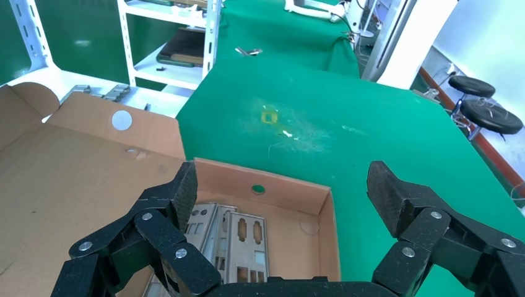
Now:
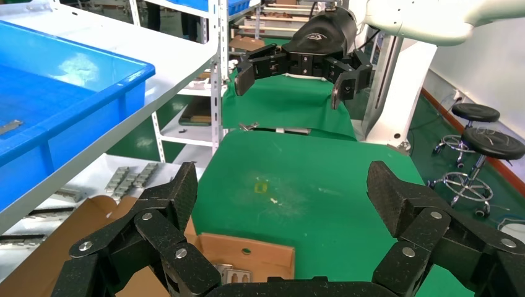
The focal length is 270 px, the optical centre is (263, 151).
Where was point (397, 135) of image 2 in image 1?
hidden
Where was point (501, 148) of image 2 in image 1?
[500, 121]
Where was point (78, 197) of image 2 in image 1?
hidden
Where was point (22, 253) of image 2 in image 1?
out of view
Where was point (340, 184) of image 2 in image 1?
[367, 124]
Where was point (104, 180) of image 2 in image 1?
hidden
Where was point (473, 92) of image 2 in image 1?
[468, 67]
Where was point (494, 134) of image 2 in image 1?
[493, 107]
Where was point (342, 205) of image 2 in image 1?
[373, 147]
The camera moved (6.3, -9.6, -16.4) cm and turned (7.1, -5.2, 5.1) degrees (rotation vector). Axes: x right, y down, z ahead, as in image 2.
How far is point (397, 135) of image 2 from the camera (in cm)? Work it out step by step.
Same point in image 1: hidden, so can't triangulate
Depth by eye ≈ 190.4 cm
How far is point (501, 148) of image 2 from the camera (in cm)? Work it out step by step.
Same point in image 1: (500, 121)
Lens distortion: small
With the camera's turn undone = (500, 121) rotated by (-7.1, 5.2, -5.1) degrees = (542, 130)
Parallax in x = 542 - 501 = 41 px
Pixels from centre = 542 - 263 = 279 px
Depth = (focal length · move right - pixels from centre · move ahead) / parallax = (270 · 6.3 - 279 · (-16.4)) / 41 = (1701 - (-4575.6)) / 41 = 6276.6 / 41 = 153.1 cm
